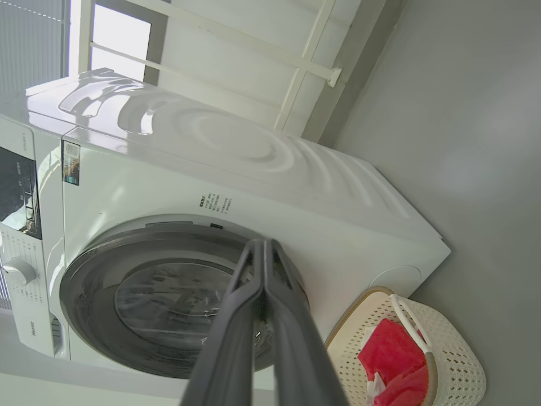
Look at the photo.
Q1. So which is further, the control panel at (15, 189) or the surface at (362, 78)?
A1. the surface at (362, 78)

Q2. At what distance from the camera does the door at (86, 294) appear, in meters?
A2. 0.48 meters

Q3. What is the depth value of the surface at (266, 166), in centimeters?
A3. 53 centimeters

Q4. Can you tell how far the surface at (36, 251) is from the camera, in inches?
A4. 19 inches

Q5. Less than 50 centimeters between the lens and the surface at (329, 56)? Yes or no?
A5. no

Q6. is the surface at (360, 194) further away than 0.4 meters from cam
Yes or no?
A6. yes

